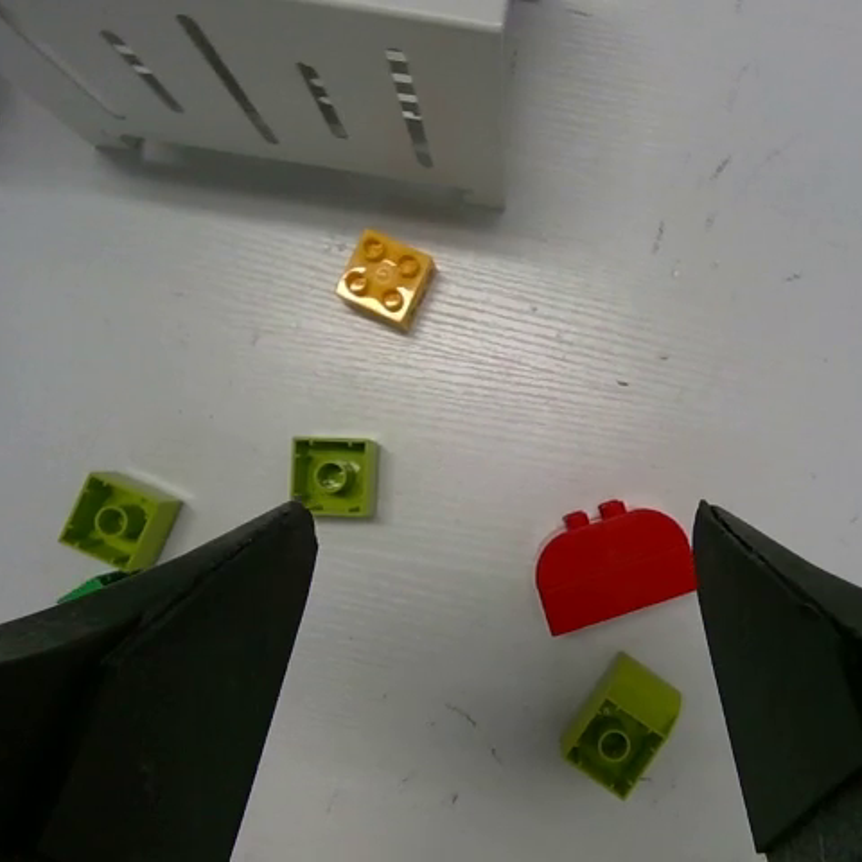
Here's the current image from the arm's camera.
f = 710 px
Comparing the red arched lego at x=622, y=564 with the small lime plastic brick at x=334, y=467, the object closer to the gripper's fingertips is the red arched lego.
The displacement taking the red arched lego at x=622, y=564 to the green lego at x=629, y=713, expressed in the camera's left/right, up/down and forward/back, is 4 mm to the right, 63 mm down and 8 mm forward.
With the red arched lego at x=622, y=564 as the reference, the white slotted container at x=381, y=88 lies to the left in the picture.
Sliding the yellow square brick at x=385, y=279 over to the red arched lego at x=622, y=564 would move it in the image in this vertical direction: down.
